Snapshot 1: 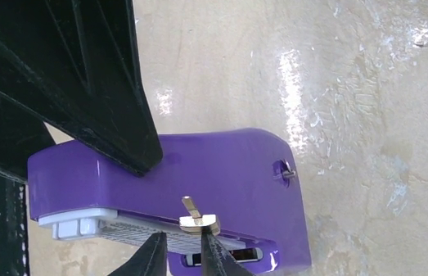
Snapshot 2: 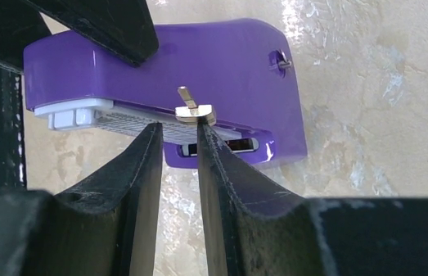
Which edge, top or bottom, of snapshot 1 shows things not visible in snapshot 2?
top

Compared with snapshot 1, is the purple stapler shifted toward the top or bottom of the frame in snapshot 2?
top

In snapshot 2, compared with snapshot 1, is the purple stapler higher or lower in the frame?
higher

